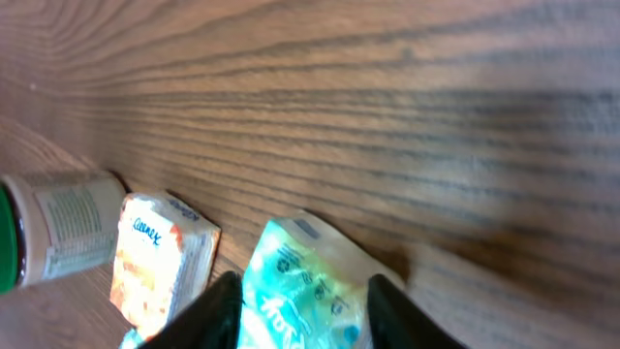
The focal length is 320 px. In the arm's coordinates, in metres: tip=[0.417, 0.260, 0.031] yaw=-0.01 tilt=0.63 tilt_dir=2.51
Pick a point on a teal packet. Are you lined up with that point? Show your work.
Teal packet: at (311, 270)
Spot straight below the gripper: (328, 272)
Error right in the picture ~ -0.006 m
Error up in the picture ~ 0.000 m
Picture right, in the arm's axes = (cos(yaw), sin(yaw)) = (cos(-0.01), sin(-0.01)) = (1.000, -0.010)
Picture up, in the arm's axes = (-sin(yaw), cos(yaw)) = (0.010, 1.000)
Move = error right * picture right + error up * picture up = -0.006 * (1.000, -0.010) + 0.000 * (0.010, 1.000) = (-0.006, 0.000) m
New position = tip + move = (0.417, 0.260) + (-0.006, 0.000) = (0.411, 0.260) m
Length of the move = sqrt((-0.006)**2 + 0.000**2) = 0.006 m
Lined up (within 0.02 m)? 0.006 < 0.02, so yes
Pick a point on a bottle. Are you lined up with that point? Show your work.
Bottle: at (59, 205)
Spot straight below the gripper: (328, 272)
Error right in the picture ~ -0.167 m
Error up in the picture ~ 0.009 m
Picture right, in the arm's axes = (cos(yaw), sin(yaw)) = (cos(-0.01), sin(-0.01)) = (1.000, -0.010)
Picture up, in the arm's axes = (-sin(yaw), cos(yaw)) = (0.010, 1.000)
Move = error right * picture right + error up * picture up = -0.167 * (1.000, -0.010) + 0.009 * (0.010, 1.000) = (-0.167, 0.011) m
New position = tip + move = (0.417, 0.260) + (-0.167, 0.011) = (0.250, 0.271) m
Length of the move = sqrt((-0.167)**2 + 0.011**2) = 0.167 m
Lined up (within 0.02 m)? 0.167 >= 0.02, so no
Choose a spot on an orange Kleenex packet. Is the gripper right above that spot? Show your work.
Orange Kleenex packet: at (169, 237)
Spot straight below the gripper: (328, 272)
Error right in the picture ~ -0.088 m
Error up in the picture ~ -0.002 m
Picture right, in the arm's axes = (cos(yaw), sin(yaw)) = (cos(-0.01), sin(-0.01)) = (1.000, -0.010)
Picture up, in the arm's axes = (-sin(yaw), cos(yaw)) = (0.010, 1.000)
Move = error right * picture right + error up * picture up = -0.088 * (1.000, -0.010) + (-0.002) * (0.010, 1.000) = (-0.088, -0.001) m
New position = tip + move = (0.417, 0.260) + (-0.088, -0.001) = (0.329, 0.259) m
Length of the move = sqrt((-0.088)**2 + (-0.001)**2) = 0.088 m
Lined up (within 0.02 m)? 0.088 >= 0.02, so no
